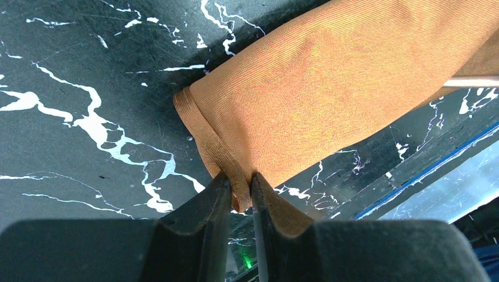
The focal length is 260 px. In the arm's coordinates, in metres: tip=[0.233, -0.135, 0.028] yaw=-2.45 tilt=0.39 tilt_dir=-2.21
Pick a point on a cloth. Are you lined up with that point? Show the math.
Cloth: at (361, 59)
Spot straight below the gripper: (240, 173)
Offset right in the picture ≈ 0.067 m
Offset up in the picture ≈ 0.057 m
Picture right, in the arm's axes = (cos(yaw), sin(yaw)) = (cos(-2.45), sin(-2.45)) = (-0.770, -0.638)
Picture up, in the arm's axes = (-sin(yaw), cos(yaw)) = (0.638, -0.770)
Move = offset right × picture right + offset up × picture up = 0.067 × (-0.770, -0.638) + 0.057 × (0.638, -0.770) = (-0.015, -0.087) m
New position = tip + move = (0.233, -0.135) + (-0.015, -0.087) = (0.218, -0.222) m
Distance to move = √((-0.015)² + (-0.087)²) = 0.088 m
Lined up (within 0.02 m)? 0.088 ≥ 0.02, so no
